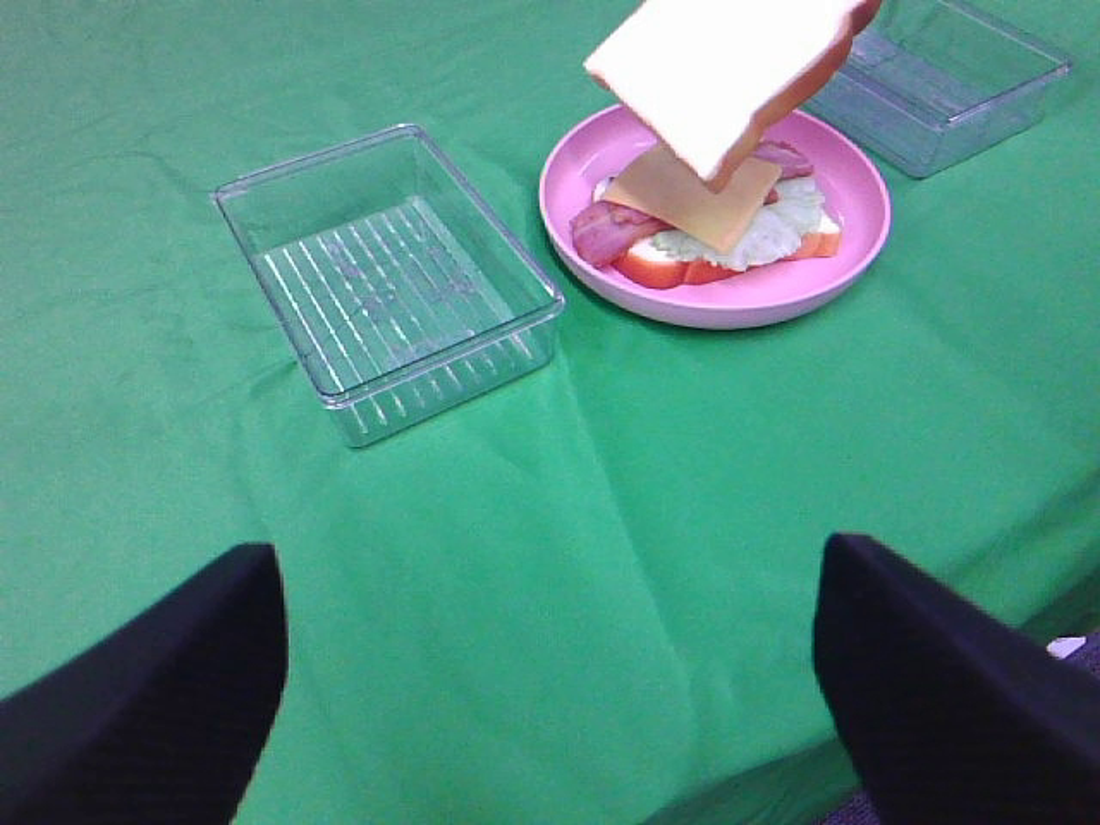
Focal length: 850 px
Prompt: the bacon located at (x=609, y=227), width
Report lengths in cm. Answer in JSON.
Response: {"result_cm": 4.4}

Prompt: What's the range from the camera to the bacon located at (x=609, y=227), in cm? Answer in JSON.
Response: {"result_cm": 50.8}

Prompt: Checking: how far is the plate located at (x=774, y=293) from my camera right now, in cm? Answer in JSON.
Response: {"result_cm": 49.8}

